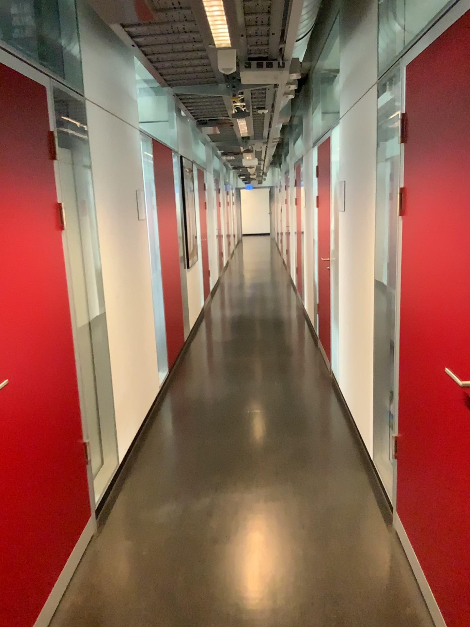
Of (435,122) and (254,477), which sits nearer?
(435,122)

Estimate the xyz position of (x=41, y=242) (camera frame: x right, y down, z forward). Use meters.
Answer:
(-0.77, -0.26, 2.09)

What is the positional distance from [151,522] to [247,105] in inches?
129

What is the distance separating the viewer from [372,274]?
2.92m

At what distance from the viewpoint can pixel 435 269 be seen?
1836mm

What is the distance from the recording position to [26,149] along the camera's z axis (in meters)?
1.99

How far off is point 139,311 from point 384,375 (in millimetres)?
1901

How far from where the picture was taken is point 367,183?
10.0 ft

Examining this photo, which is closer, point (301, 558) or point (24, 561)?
point (24, 561)

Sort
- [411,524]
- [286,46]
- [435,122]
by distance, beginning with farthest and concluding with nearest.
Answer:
[286,46], [411,524], [435,122]

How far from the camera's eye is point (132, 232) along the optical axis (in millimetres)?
3713

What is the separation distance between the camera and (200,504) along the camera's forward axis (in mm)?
2820

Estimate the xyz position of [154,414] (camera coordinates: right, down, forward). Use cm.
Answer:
(-62, 84, 409)

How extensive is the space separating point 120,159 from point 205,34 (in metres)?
1.41

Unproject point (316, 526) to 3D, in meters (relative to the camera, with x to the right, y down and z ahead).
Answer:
(0.41, 1.09, 2.60)

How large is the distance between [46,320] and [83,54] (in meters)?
1.48

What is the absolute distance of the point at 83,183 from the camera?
271cm

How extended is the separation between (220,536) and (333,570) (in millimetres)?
563

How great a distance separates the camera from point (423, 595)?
2.09 meters

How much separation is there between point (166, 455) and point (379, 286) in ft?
5.63

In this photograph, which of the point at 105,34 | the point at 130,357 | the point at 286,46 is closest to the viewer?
the point at 286,46

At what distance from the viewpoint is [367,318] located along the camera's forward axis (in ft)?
10.5

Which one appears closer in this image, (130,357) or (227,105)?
(130,357)
